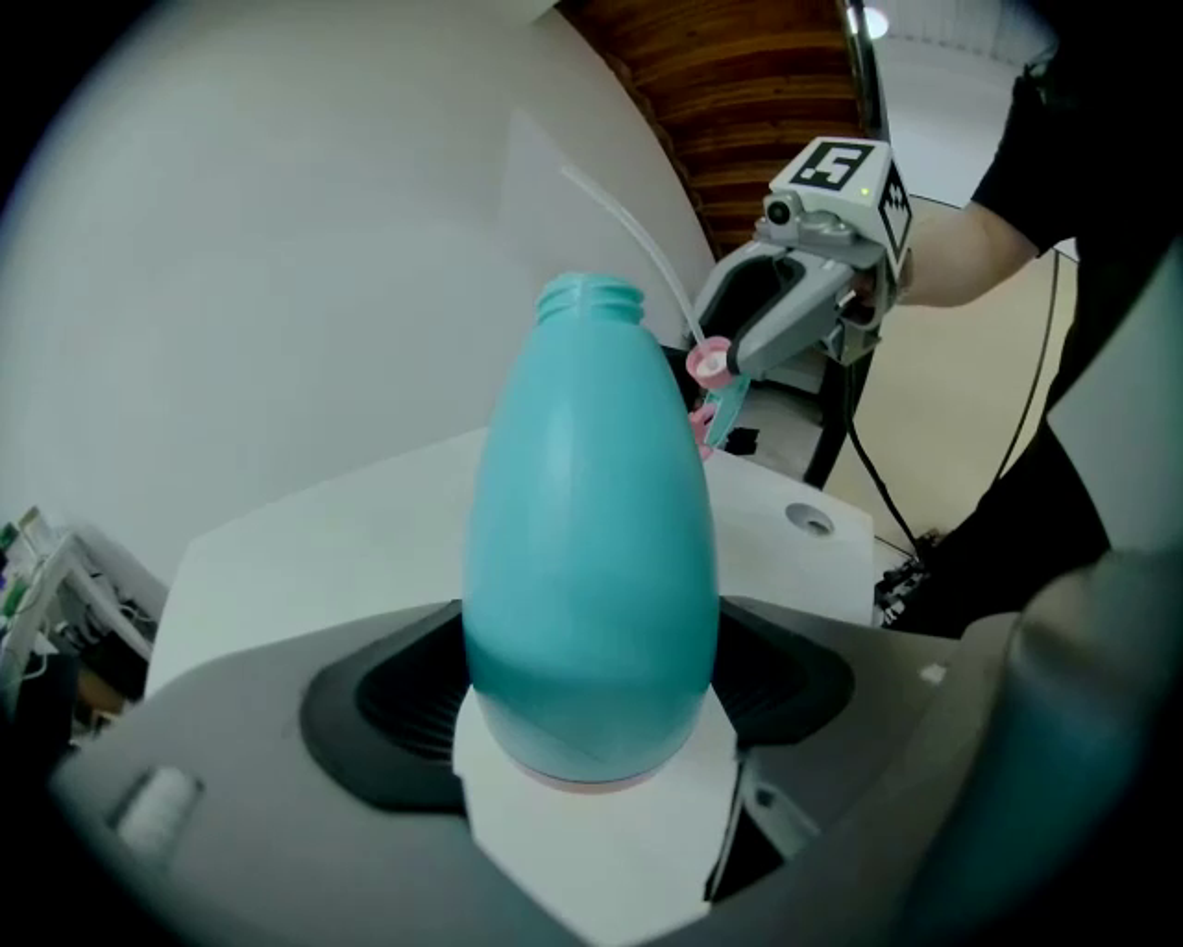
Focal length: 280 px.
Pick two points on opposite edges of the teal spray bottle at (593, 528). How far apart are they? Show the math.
Real size ≈ 5.7 cm
Opposite edges: (468, 528), (712, 528)
Apparent size = 712 - 468 = 244 px
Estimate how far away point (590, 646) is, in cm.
5.1
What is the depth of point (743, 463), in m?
0.411
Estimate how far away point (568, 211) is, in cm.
97.5
